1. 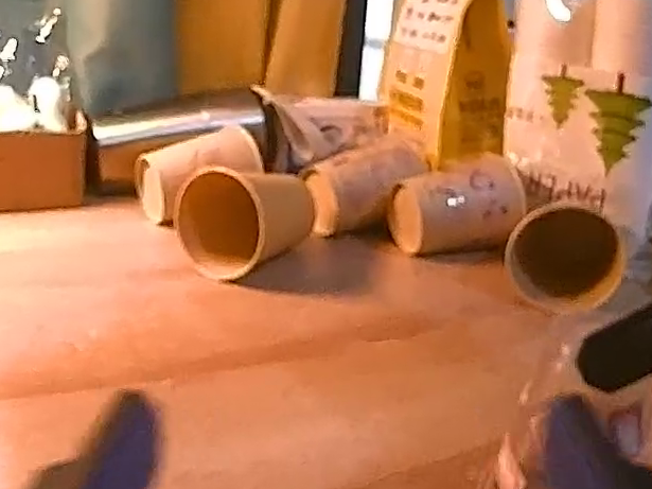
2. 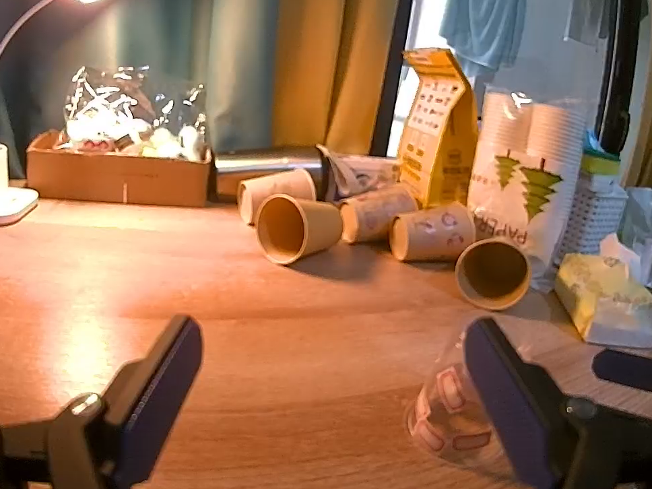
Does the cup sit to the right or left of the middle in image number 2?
right
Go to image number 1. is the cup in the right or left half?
right
